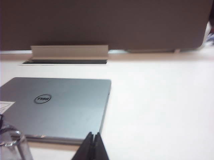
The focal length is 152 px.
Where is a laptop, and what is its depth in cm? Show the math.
Position in the image: (64, 106)
Opposite edges: (8, 108), (105, 111)
Apparent span = √((105 - 8)² + (111 - 108)²) = 97 px
Real span ≈ 22.6 cm
Distance = focal length × real span / apparent span = 152 × 22.6 / 97 = 35.4 cm
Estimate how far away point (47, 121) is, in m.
0.312
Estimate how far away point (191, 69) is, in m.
0.547
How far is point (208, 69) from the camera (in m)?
0.538
